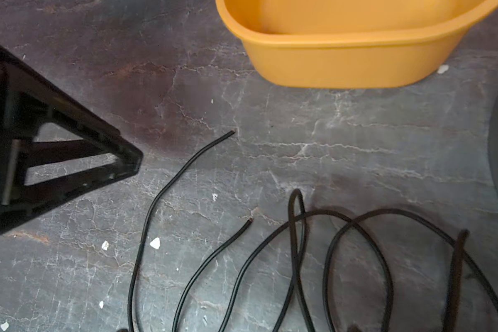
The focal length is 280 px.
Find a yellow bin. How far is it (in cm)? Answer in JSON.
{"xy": [341, 16], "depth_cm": 22.4}
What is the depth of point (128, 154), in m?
0.171
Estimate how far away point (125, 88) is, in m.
0.277
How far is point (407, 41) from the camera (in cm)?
14.0
